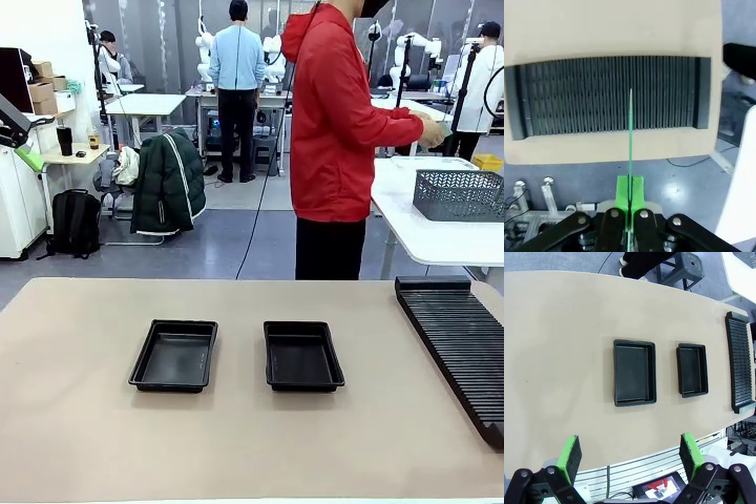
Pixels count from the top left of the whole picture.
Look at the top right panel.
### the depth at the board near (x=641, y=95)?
~49 centimeters

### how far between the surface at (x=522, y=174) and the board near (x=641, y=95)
~140 centimeters

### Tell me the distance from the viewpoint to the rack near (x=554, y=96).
~47 centimeters

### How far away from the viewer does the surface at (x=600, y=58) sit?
~46 centimeters

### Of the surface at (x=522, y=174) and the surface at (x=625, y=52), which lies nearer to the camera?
the surface at (x=625, y=52)

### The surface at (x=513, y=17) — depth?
~42 centimeters

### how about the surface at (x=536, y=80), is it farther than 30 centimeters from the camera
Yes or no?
yes

